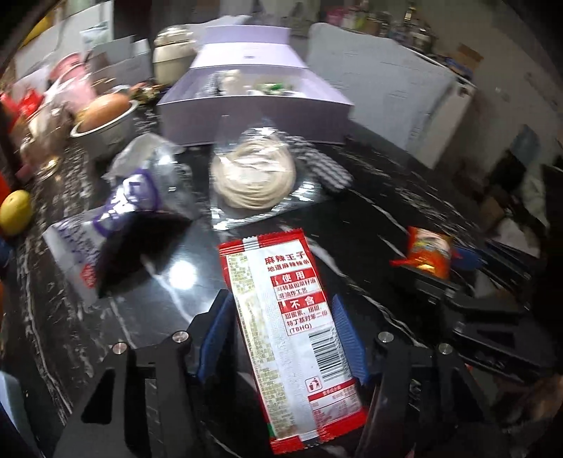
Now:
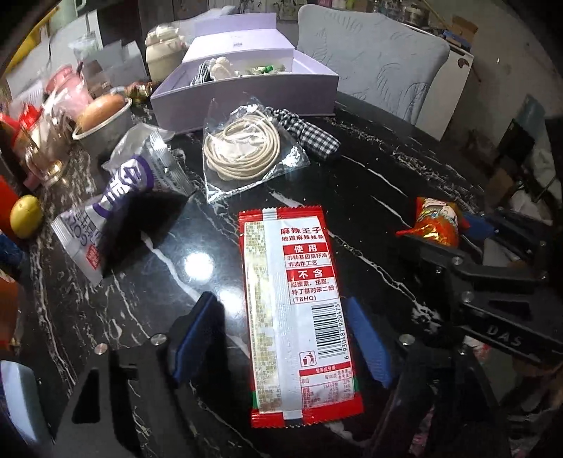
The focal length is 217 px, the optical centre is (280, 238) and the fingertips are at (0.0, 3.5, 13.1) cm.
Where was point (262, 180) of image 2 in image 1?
[273, 212]
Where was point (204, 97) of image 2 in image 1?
[215, 111]
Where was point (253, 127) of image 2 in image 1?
[266, 153]
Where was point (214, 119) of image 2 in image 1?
[224, 137]
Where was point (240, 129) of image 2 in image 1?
[252, 153]
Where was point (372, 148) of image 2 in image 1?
[378, 183]
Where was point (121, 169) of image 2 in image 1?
[125, 185]
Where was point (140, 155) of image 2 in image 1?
[146, 170]
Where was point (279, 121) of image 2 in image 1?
[291, 149]
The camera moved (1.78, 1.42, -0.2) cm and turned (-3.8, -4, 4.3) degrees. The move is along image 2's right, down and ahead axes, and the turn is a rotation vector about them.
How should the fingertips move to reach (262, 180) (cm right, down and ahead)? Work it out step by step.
In image 1: (273, 212)
Lens distortion: small
With the camera's turn undone = (273, 212) rotated by (3.8, 4, -4.3) degrees = (286, 197)
Parallax in x = 286 - 262 = 24 px
Pixels from centre = 286 - 280 = 6 px
Depth = (focal length * move right - pixels from centre * move ahead) / parallax = (217 * 1.78 - 6 * (-0.2)) / 24 = (386.26 - (-1.2)) / 24 = 387.46 / 24 = 16.1 cm
Right of the camera = (x - centre x) * depth / focal length = (262 - 280) * 16.1 / 217 = -1.3 cm
Down from the camera = (y - centre y) * depth / focal length = (180 - 238) * 16.1 / 217 = -4.3 cm
Offset = (right, down, depth) - fingertips = (-1.3, -4.3, 16.1) - (0.0, 3.5, 13.1) = (-1.3, -7.8, 3.0) cm
Would closing now pinch that exact spot? no
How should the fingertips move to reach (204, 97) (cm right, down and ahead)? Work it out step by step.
In image 1: (215, 111)
Lens distortion: too large to triangulate
Estimated depth: about 18.9 cm
Right of the camera: about -8.3 cm
Down from the camera: about -15.4 cm
Offset = (right, down, depth) - fingertips = (-8.3, -15.4, 18.9) - (0.0, 3.5, 13.1) = (-8.3, -18.9, 5.8) cm
Would closing now pinch that exact spot? no
